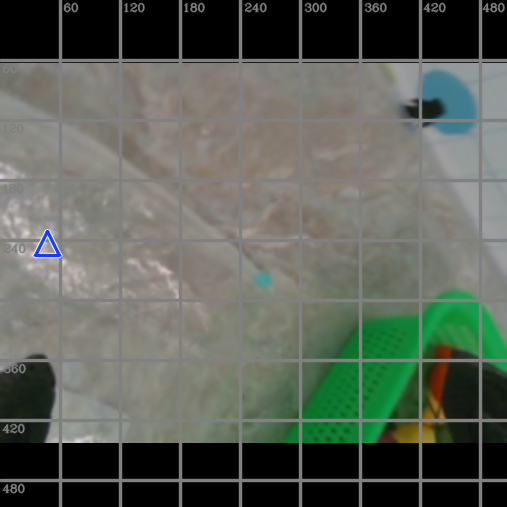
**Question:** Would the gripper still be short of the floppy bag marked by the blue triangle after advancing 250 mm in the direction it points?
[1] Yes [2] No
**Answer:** [2]

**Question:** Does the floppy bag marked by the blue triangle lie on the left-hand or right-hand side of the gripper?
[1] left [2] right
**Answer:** [1]

